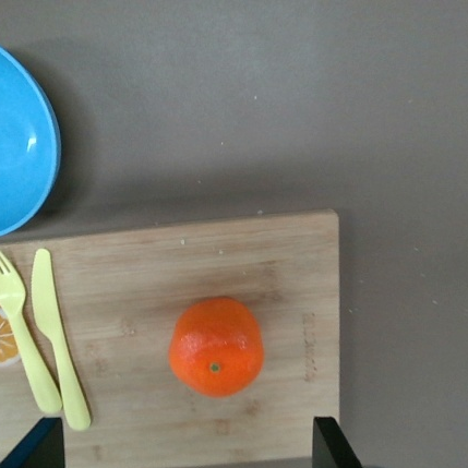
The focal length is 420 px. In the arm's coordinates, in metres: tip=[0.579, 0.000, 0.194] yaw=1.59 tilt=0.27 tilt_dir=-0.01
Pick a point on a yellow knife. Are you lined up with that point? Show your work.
Yellow knife: at (60, 338)
Going straight down, the gripper lands at: (204, 261)
Error right in the picture ≈ -0.123 m
Error up in the picture ≈ -0.065 m
Picture right, in the arm's axes = (cos(yaw), sin(yaw)) = (cos(1.59), sin(1.59)) = (-0.019, 1.000)
Picture up, in the arm's axes = (-sin(yaw), cos(yaw)) = (-1.000, -0.019)
Move = error right × picture right + error up × picture up = -0.123 × (-0.019, 1.000) + (-0.065) × (-1.000, -0.019) = (0.067, -0.122) m
Goal = tip + move = (0.579, 0.000) + (0.067, -0.122) = (0.646, -0.122) m
Distance to move = √(0.067² + (-0.122)²) = 0.139 m
Lined up (within 0.02 m)? 0.139 ≥ 0.02, so no
